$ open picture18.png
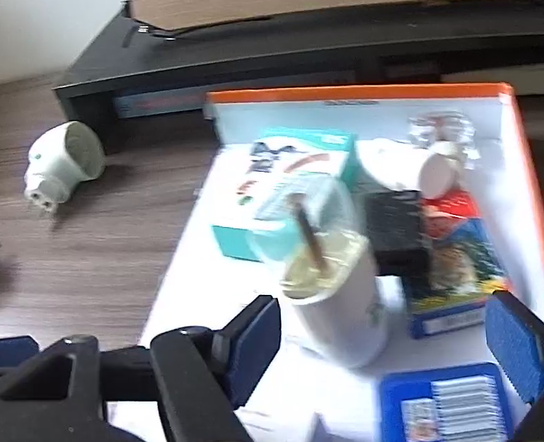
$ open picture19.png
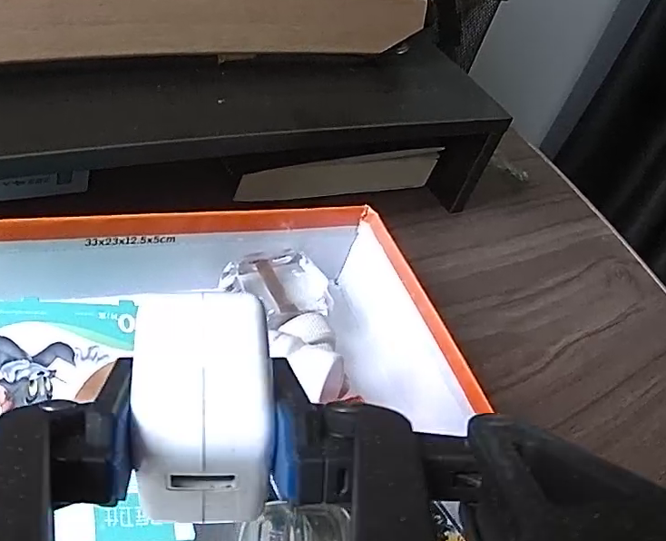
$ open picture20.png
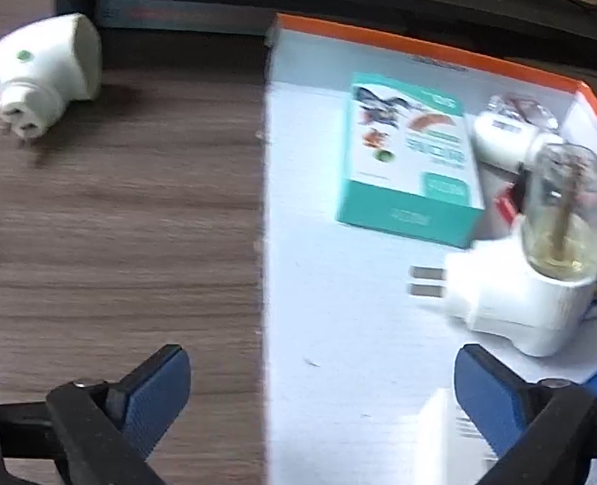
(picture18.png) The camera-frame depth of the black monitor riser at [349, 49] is 375 millimeters.
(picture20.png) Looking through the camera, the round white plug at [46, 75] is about 263 millimeters away.
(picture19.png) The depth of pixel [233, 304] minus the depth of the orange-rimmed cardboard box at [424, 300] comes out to -157 millimeters.
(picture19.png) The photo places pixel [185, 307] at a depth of 140 millimeters.
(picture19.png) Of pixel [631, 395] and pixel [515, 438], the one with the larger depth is pixel [631, 395].
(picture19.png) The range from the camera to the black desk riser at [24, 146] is 245 millimeters.
